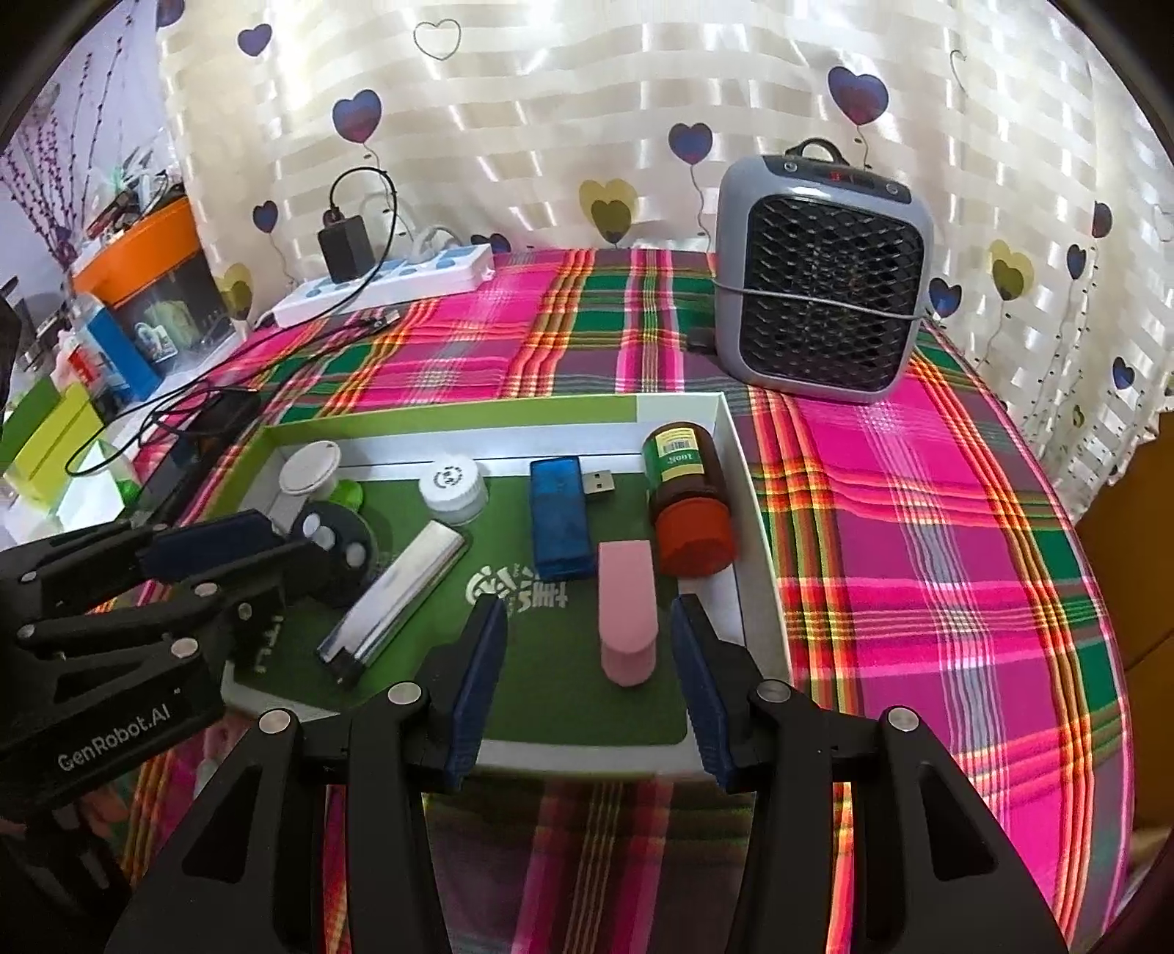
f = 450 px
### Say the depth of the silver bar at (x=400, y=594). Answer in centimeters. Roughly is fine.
Roughly 16 centimeters from the viewpoint.

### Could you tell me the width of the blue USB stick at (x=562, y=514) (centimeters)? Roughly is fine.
Around 2 centimeters, I'd say.

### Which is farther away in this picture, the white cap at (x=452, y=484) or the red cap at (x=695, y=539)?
It's the white cap.

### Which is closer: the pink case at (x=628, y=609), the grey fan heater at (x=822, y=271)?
I'd say the pink case.

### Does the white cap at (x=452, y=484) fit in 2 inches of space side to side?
yes

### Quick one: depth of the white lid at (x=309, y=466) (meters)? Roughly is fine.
0.18 meters from the camera.

